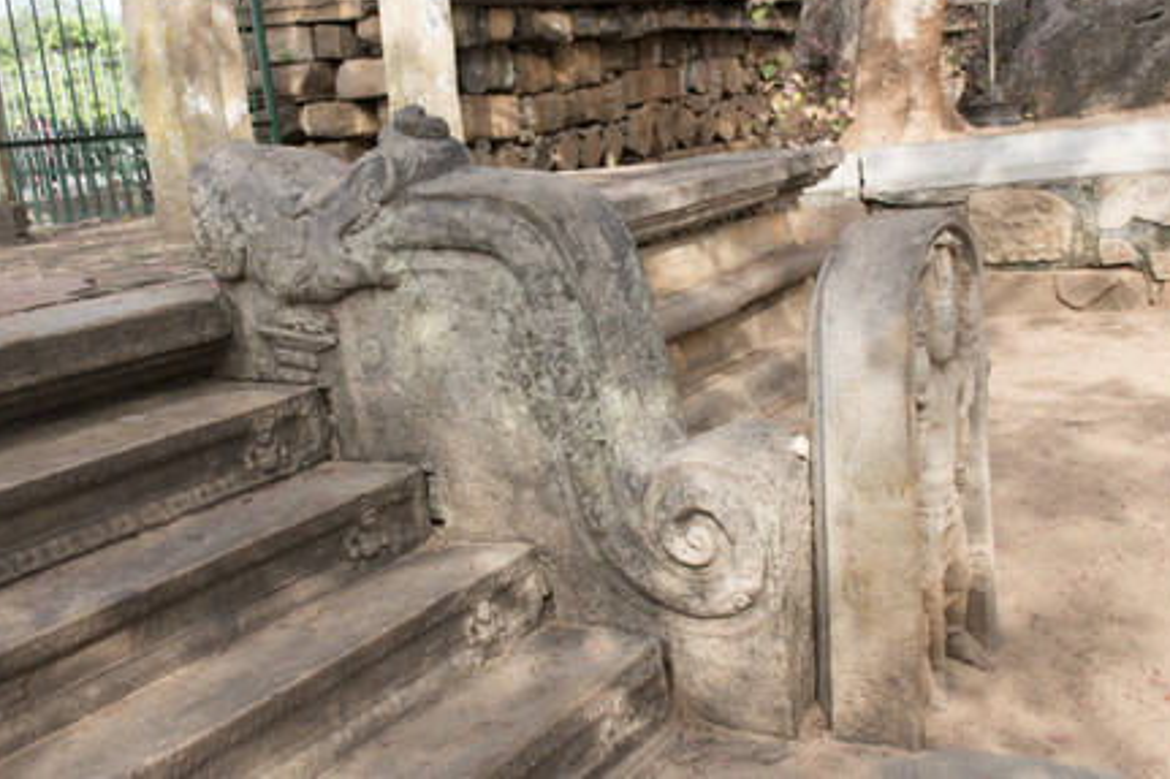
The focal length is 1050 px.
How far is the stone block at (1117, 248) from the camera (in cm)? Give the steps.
Edges: (1098, 254), (1141, 254)
Real span ≈ 20.5 cm
Span in pixels = 1141 - 1098 = 43 px
Distance from the camera = focal length * real span / span in pixels = 1050 * 20.5 / 43 = 500.6 cm
